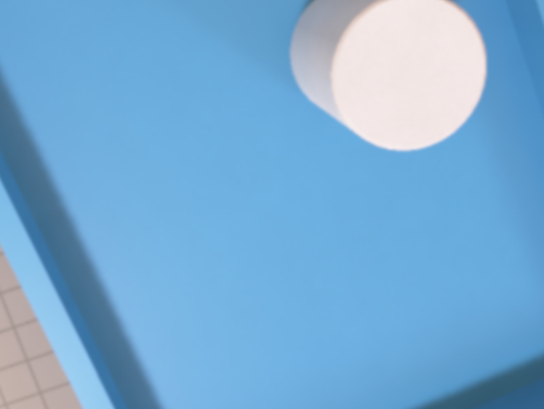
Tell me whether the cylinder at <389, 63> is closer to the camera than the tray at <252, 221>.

Yes

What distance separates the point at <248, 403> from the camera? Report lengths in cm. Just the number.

32.3

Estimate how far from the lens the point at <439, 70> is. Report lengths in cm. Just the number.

25.4

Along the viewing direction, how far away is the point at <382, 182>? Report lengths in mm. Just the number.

314

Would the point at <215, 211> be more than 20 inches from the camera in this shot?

No

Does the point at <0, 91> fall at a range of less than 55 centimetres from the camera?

Yes

